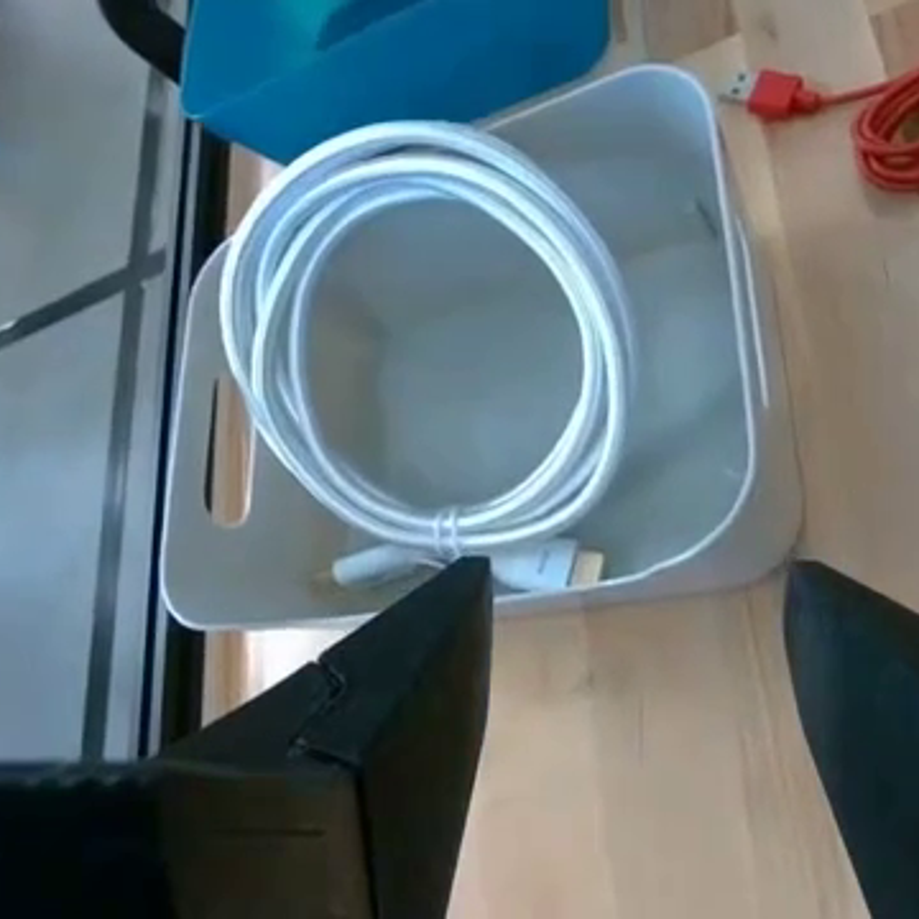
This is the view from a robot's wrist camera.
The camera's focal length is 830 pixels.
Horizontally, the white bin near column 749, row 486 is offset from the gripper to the right.
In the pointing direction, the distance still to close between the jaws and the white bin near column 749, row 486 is 0.079 metres.
